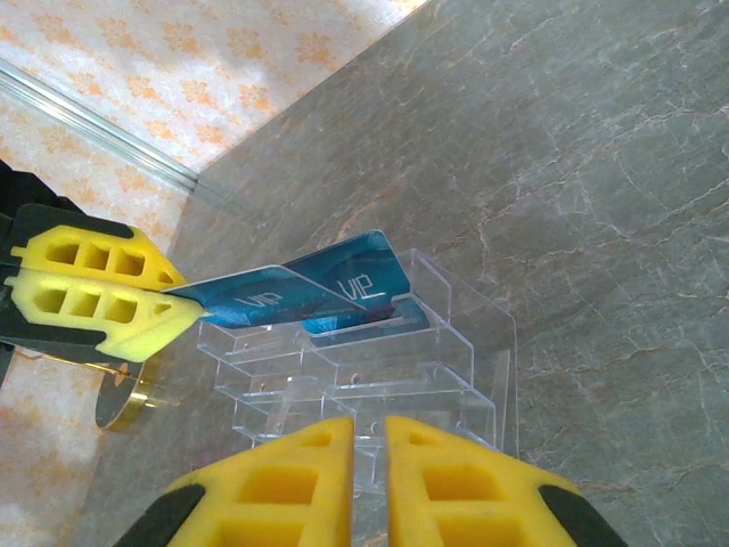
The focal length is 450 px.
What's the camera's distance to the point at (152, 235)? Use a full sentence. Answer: The point at (152, 235) appears at a camera distance of 0.832 metres.
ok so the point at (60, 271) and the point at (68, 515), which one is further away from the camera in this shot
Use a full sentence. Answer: In this photo, of the point at (60, 271) and the point at (68, 515), the more distant one is the point at (68, 515).
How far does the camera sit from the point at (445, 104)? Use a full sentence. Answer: The range from the camera to the point at (445, 104) is 0.397 metres.
